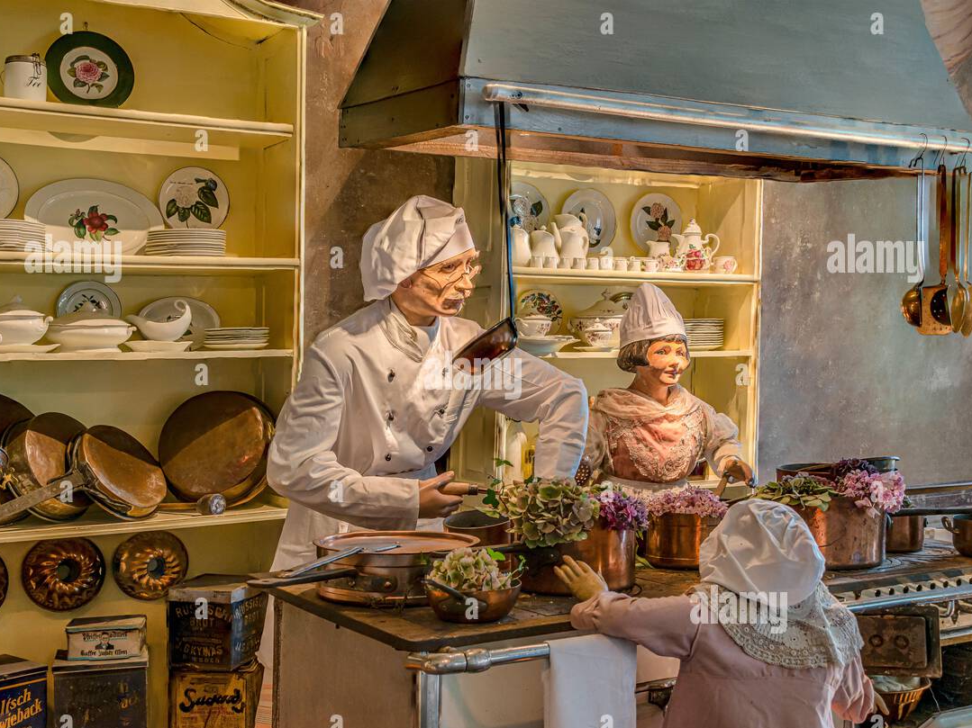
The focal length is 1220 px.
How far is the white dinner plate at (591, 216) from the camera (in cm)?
536.3
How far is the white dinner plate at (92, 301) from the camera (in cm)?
430.9
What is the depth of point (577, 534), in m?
2.836
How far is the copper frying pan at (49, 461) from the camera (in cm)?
405.5
